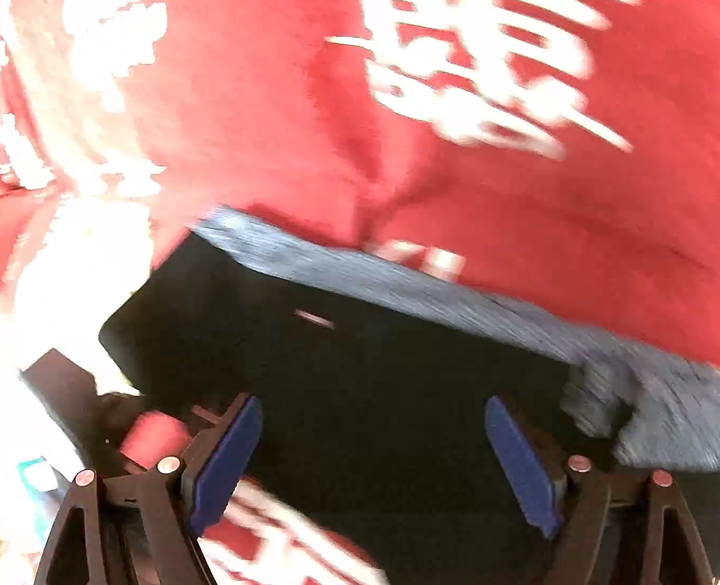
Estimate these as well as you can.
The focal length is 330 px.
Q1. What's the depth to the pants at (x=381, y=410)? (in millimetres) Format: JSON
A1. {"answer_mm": 213}

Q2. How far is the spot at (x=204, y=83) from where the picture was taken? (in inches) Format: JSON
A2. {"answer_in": 8.2}

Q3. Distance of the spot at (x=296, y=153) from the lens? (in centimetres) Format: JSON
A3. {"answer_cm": 26.3}

